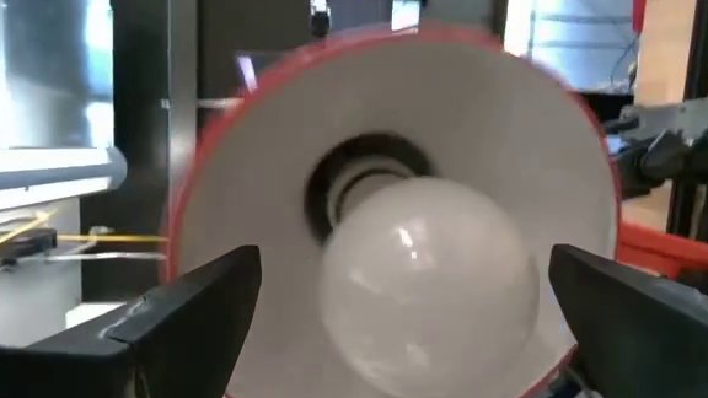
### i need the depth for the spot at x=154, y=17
~2.84m

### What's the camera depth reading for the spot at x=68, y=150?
~1.71m

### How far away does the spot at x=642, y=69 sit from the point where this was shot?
~0.65m

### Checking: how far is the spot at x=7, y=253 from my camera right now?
~2.18m

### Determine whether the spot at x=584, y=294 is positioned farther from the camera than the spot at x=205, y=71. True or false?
false

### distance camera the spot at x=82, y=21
~2.32m

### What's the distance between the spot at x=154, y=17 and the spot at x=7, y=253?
~1.76m

